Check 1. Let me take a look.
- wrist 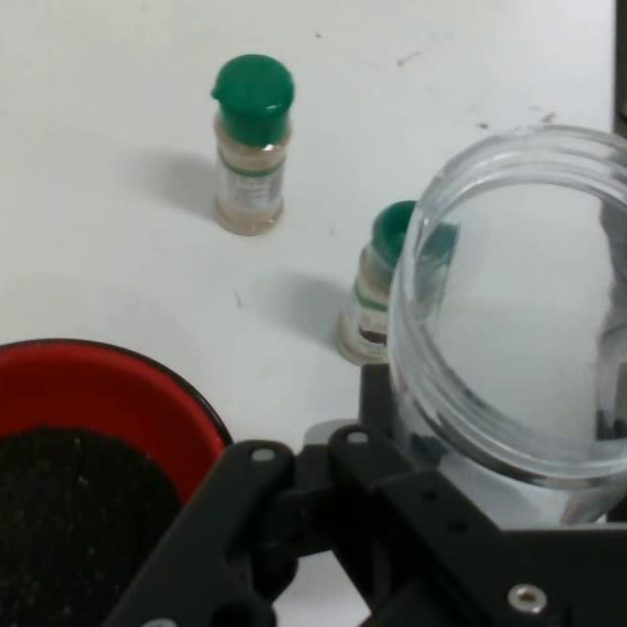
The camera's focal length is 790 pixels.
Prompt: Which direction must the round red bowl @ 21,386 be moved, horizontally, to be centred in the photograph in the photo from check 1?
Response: Right

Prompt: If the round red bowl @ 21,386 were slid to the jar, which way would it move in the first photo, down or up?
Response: Up

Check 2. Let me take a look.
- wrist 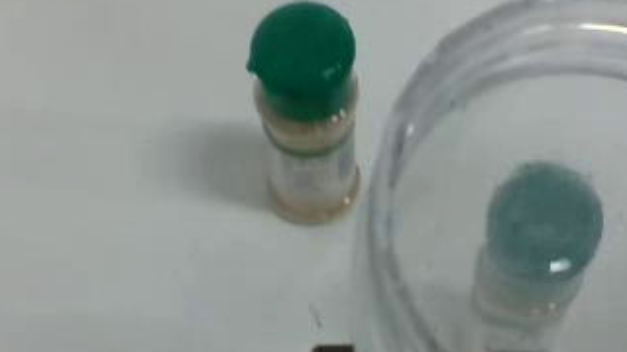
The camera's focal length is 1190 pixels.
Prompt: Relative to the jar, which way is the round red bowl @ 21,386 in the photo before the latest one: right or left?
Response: Left

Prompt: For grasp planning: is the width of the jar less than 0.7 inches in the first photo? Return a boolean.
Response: False

